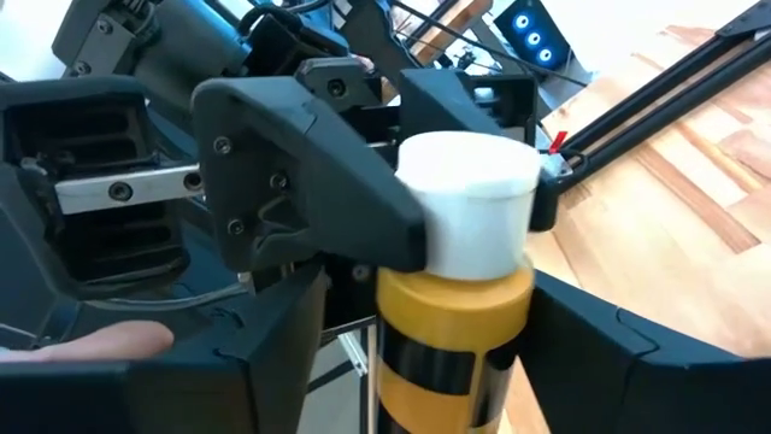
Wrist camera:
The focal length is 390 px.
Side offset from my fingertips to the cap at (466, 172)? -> right 0.4 cm
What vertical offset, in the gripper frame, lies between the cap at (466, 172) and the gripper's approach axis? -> up 3.8 cm
